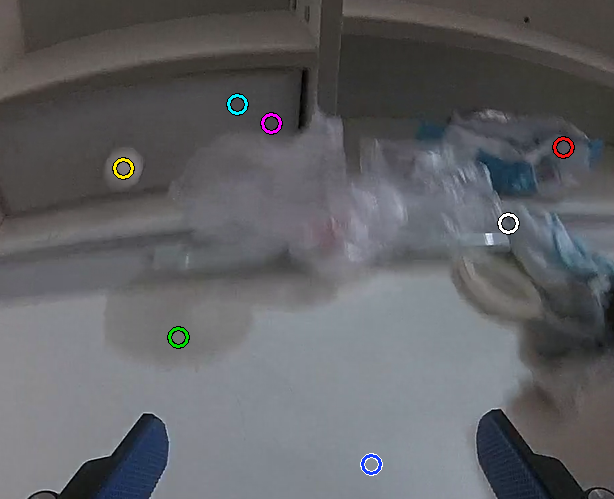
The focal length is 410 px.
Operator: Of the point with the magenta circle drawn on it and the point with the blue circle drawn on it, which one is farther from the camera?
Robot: Seen from the camera, of the point with the blue circle drawn on it and the point with the magenta circle drawn on it the further one is the point with the magenta circle drawn on it.
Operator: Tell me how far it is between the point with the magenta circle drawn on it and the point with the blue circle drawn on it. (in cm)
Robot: The straight-line distance between the point with the magenta circle drawn on it and the point with the blue circle drawn on it is 20.3 cm.
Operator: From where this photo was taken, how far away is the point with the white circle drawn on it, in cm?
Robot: The distance from the camera to the point with the white circle drawn on it is 22.8 cm.
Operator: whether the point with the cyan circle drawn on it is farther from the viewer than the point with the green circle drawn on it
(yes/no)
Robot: Yes.
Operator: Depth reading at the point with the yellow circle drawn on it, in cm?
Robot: Seen from the camera, the point with the yellow circle drawn on it lies at a depth of 24.7 cm.
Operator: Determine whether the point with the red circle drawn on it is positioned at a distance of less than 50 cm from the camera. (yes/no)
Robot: Yes.
